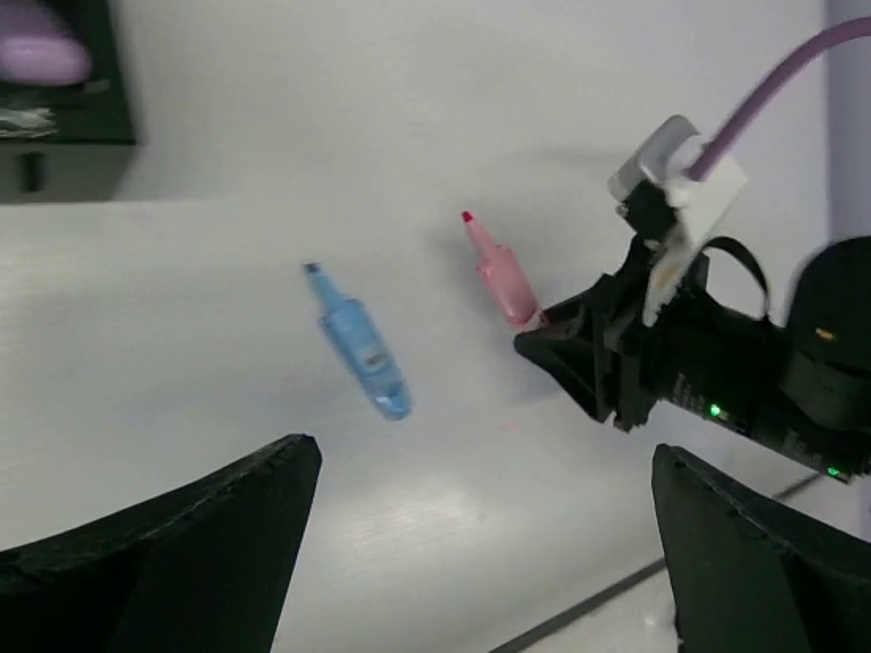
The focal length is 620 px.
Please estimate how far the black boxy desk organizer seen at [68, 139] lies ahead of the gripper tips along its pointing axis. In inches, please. Around 4.1 in.
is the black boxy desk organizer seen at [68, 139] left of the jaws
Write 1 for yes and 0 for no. 1
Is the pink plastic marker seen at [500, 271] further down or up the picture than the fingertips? Up.
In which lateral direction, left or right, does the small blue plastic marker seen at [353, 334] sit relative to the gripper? Left.
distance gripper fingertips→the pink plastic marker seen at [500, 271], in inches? Around 10.4 in.
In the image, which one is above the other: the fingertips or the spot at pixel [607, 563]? The fingertips.
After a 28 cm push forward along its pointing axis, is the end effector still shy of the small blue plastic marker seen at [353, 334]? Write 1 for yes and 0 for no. 0
